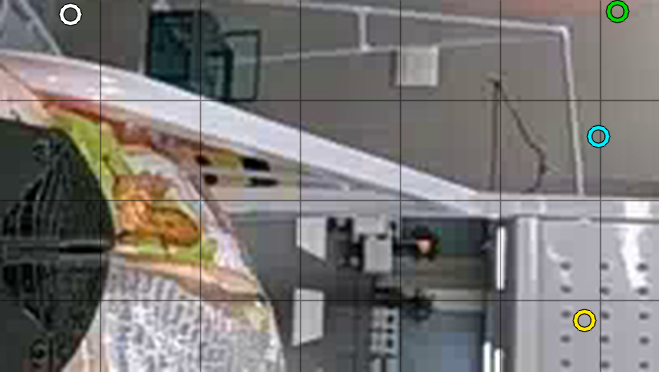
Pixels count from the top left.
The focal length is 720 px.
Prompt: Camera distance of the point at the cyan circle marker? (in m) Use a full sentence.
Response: In this image, the depth of the point at the cyan circle marker is roughly 2.12 m.

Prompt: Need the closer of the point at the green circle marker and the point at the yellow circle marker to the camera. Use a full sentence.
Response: From the camera's viewpoint, the closer of the point at the green circle marker and the point at the yellow circle marker is the point at the yellow circle marker.

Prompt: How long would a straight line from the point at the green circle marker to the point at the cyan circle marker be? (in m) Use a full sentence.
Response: The real-world distance between the point at the green circle marker and the point at the cyan circle marker is approximately 0.39 m.

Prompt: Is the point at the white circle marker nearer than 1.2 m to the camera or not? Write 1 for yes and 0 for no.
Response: 0

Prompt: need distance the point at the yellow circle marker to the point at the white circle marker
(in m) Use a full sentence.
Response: From the point at the yellow circle marker to the point at the white circle marker it is 2.27 m.

